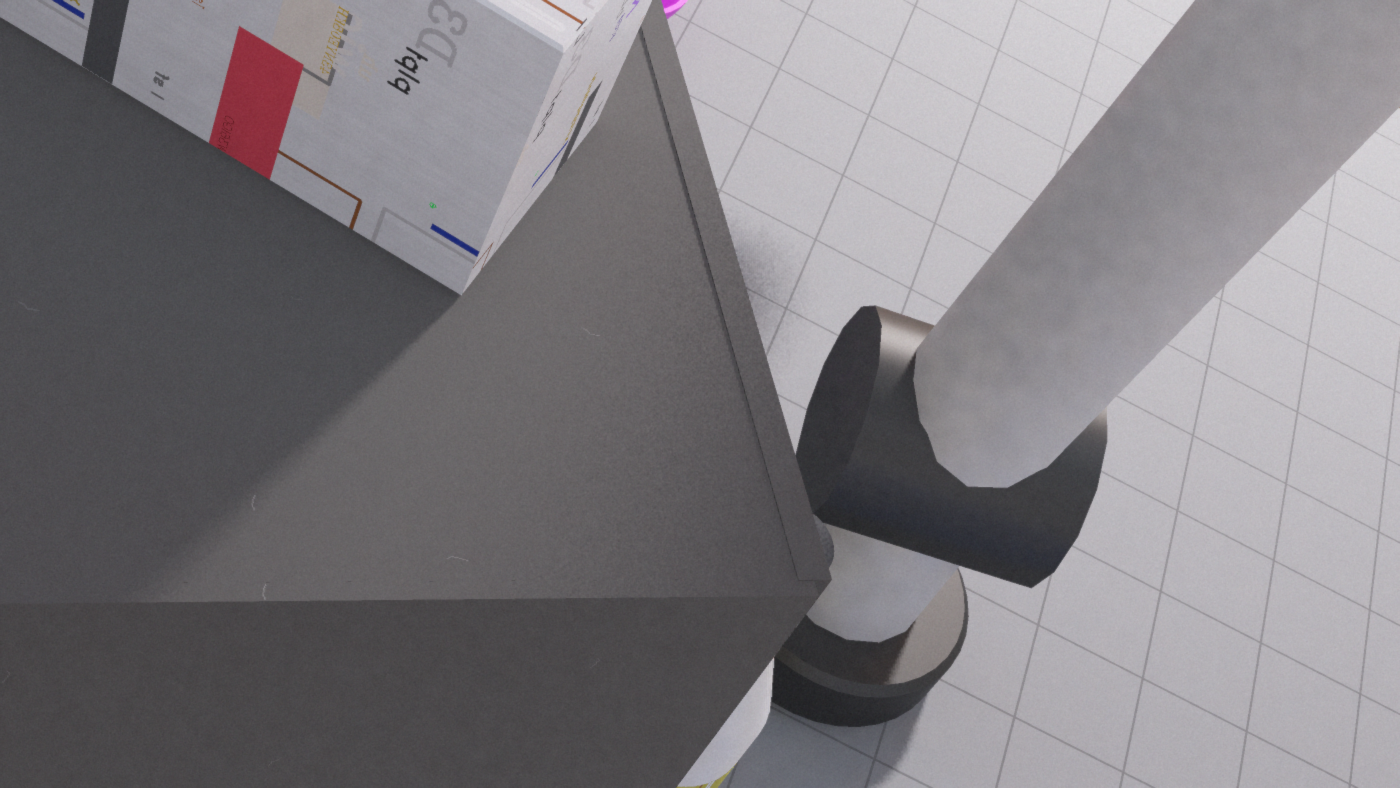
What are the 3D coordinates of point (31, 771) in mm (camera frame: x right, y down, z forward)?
(-132, 74, 414)

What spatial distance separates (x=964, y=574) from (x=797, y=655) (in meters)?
0.141

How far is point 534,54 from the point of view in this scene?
39.0 cm

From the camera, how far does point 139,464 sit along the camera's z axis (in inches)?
15.29

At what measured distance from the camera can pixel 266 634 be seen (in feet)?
1.280

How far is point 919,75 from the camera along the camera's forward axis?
1.232m

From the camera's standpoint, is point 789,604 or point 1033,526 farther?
point 1033,526

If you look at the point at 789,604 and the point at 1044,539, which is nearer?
the point at 789,604

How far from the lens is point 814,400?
894 millimetres

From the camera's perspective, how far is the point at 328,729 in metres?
0.427

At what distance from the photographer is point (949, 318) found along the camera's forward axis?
0.800 metres

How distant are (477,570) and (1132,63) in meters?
0.996

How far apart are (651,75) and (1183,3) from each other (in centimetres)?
94.9

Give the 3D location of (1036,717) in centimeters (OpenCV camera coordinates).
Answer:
(15.6, 15.0, 97.3)

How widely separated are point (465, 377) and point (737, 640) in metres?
0.078

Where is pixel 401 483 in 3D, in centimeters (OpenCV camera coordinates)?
(-5.8, 1.7, 40.7)

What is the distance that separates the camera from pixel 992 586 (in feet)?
3.321

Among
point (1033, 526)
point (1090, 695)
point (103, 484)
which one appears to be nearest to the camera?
point (103, 484)

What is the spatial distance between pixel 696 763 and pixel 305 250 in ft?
1.145

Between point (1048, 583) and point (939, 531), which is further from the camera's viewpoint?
point (1048, 583)

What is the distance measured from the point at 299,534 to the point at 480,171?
0.080 m

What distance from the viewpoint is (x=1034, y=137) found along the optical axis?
48.61 inches

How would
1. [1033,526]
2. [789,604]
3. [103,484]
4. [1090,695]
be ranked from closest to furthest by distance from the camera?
1. [103,484]
2. [789,604]
3. [1033,526]
4. [1090,695]
